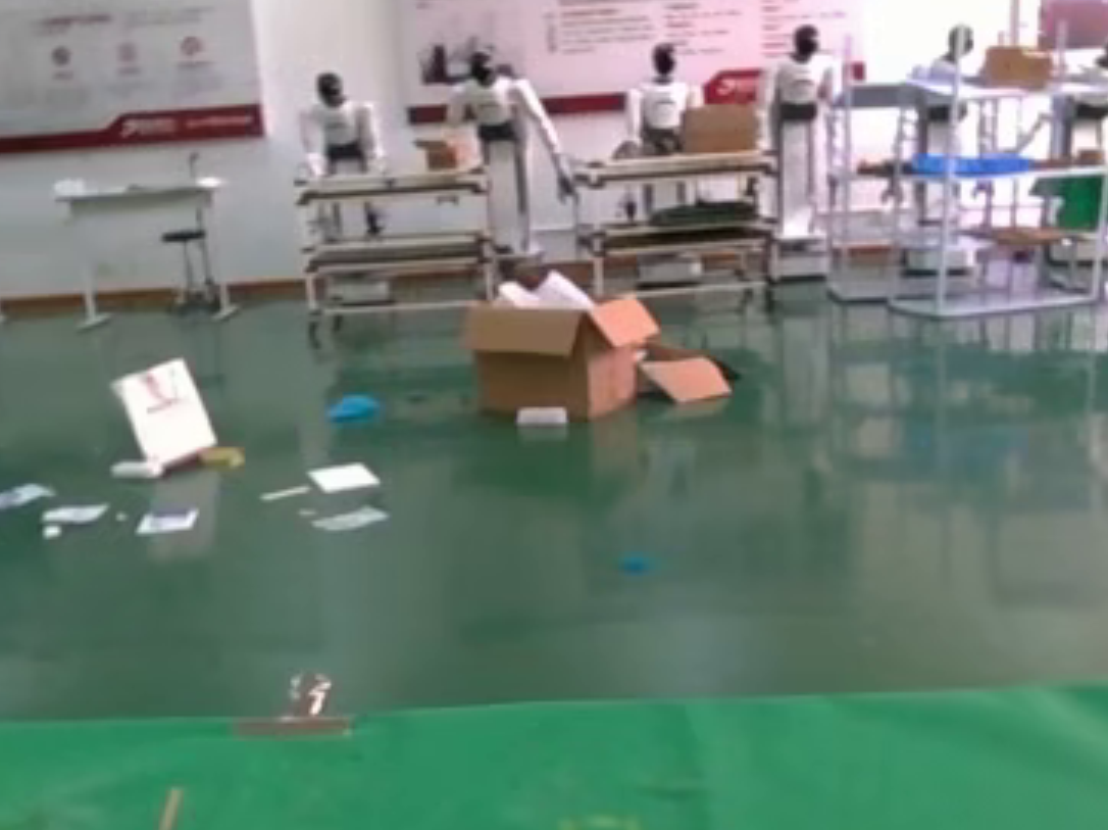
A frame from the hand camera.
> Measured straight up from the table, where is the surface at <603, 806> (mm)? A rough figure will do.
0 millimetres
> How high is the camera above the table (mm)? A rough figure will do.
344 millimetres
